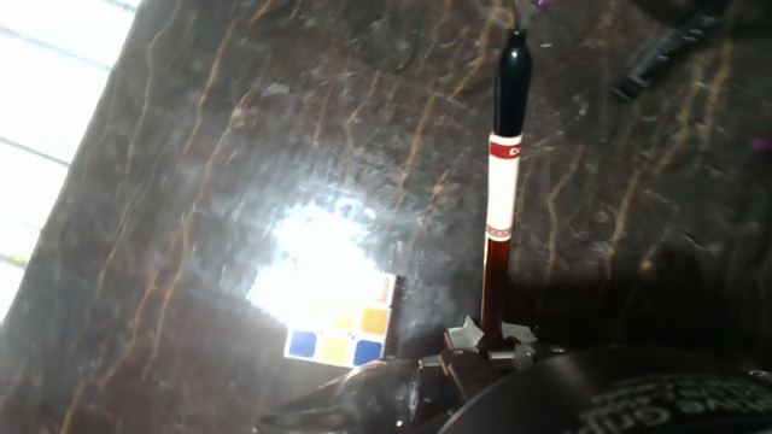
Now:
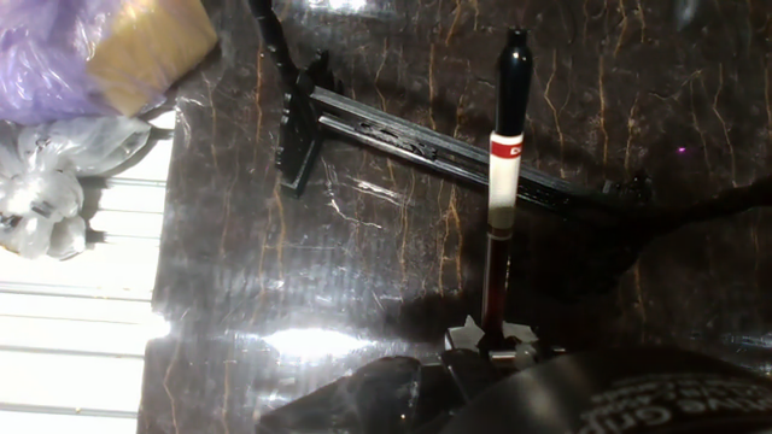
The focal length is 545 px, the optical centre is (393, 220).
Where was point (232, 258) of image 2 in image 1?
out of view
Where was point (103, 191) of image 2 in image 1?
out of view
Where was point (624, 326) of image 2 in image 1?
[678, 144]
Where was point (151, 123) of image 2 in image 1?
out of view
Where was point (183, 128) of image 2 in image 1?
out of view
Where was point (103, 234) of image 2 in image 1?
out of view
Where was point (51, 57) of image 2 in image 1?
out of view
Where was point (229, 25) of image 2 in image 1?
out of view
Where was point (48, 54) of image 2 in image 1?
out of view
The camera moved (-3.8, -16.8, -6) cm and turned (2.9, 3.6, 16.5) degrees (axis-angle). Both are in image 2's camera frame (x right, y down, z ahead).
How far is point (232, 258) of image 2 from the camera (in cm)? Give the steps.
Same point in image 1: out of view, so can't triangulate
Depth by eye ~ 44.4 cm
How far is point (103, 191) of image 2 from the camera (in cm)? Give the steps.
Same point in image 1: out of view, so can't triangulate
Depth by eye ~ 45.0 cm
